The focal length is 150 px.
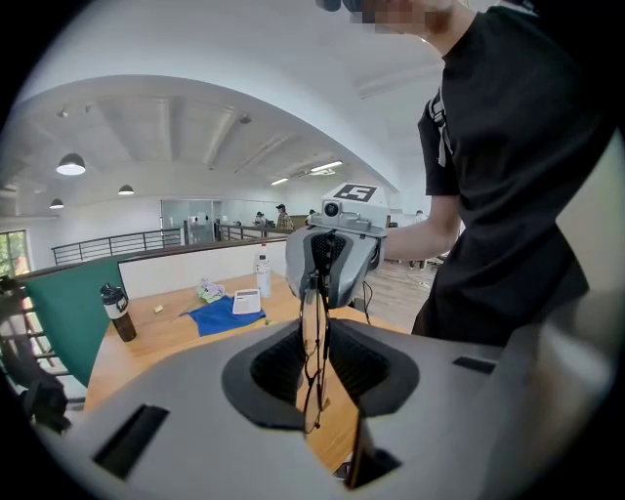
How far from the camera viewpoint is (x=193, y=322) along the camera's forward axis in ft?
1.485

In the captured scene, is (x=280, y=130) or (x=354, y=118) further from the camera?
(x=280, y=130)

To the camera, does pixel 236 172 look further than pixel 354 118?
Yes

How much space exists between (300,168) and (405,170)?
3359 millimetres

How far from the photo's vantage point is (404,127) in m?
2.303

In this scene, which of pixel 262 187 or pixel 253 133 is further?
pixel 262 187

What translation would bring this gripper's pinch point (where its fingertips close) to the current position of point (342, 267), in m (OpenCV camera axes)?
(0.016, -0.038, 0.006)

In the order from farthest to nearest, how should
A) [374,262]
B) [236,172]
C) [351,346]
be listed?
[236,172] → [374,262] → [351,346]

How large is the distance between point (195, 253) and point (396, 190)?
172.50 inches

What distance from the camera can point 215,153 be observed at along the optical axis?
355.6 cm

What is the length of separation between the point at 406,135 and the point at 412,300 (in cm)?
355.9

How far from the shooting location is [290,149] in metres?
3.846

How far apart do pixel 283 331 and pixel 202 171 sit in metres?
6.143

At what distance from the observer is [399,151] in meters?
3.237

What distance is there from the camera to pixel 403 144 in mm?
2929

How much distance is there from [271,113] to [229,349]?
1.634m

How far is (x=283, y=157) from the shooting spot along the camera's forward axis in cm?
430.9

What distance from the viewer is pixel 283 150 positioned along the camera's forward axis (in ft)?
12.775

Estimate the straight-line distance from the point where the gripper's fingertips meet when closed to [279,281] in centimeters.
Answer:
82.8

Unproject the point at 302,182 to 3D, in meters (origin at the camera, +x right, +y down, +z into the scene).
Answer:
(-0.391, -2.541, 5.332)

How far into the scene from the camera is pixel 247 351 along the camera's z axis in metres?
0.062

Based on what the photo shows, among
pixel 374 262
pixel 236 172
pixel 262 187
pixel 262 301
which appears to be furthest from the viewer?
pixel 262 187

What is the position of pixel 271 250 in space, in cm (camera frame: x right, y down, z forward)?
(-30.2, 1.7, 107.0)

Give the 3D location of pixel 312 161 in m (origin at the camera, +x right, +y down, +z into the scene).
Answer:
(-0.014, -2.833, 4.378)

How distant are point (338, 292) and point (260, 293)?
0.685m

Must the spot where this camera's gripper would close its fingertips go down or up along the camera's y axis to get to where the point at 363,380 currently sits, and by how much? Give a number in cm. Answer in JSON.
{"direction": "down", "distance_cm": 2.1}

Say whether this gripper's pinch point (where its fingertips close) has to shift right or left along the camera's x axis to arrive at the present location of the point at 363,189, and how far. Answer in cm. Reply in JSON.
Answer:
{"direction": "right", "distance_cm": 6.9}
